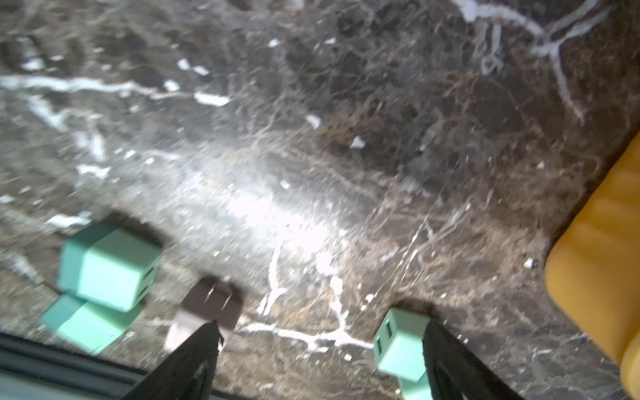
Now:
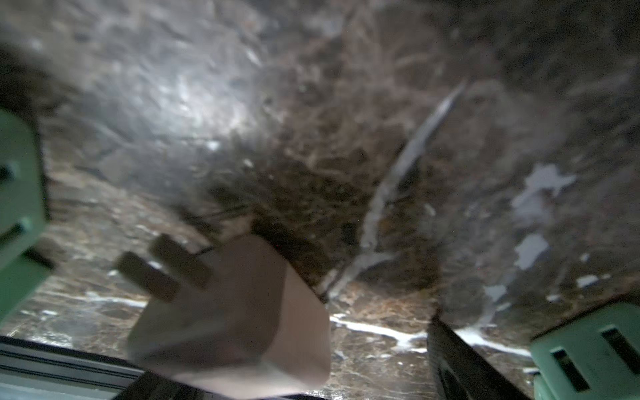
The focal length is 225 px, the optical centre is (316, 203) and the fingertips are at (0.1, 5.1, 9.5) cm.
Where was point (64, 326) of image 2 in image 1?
[133, 345]
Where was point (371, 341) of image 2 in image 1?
[294, 344]
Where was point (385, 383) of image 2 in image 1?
[316, 385]
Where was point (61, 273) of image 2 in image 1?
[146, 309]
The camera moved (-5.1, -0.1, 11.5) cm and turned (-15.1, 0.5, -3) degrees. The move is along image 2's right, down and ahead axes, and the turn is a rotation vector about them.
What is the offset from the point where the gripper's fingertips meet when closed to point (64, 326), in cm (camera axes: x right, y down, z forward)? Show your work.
Same point in image 1: (133, 345)
Lens distortion: small
Without the rotation = (133, 345) rotated by (15.1, -0.5, 3) degrees = (145, 265)
Disparity in x = 145 − 64 = 81 px
Pixels from centre = 145 − 316 = -171 px
Depth = (focal length × move right − pixels from centre × move ahead) / disparity = (225 × (-5.1) − (-171) × 11.5) / 81 = (-1147.5 − (-1966.5)) / 81 = 819 / 81 = 10.1 cm
Right of the camera ≈ -11.4 cm
Down from the camera ≈ 5.2 cm
From the fingertips = (right, down, depth) − fingertips = (-11.4, 5.2, 10.1) − (0.1, 5.1, 9.5) = (-11.5, 0.1, 0.6) cm
Is that point where the fingertips would close? no
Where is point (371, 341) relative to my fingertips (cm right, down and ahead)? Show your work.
Same point in image 1: (294, 344)
Lens distortion: small
Without the rotation = (294, 344) rotated by (15.1, -0.5, 3) degrees = (290, 271)
Disparity in x = 290 − 371 = -81 px
Pixels from centre = 290 − 316 = -26 px
Depth = (focal length × move right − pixels from centre × move ahead) / disparity = (225 × (-5.1) − (-26) × 11.5) / (-81) = (-1147.5 − (-299)) / (-81) = -848.5 / (-81) = 10.5 cm
Right of the camera ≈ 2.6 cm
Down from the camera ≈ 6.0 cm
From the fingertips = (right, down, depth) − fingertips = (2.6, 6.0, 10.5) − (0.1, 5.1, 9.5) = (2.5, 0.9, 1.0) cm
Is that point where the fingertips would close? maybe
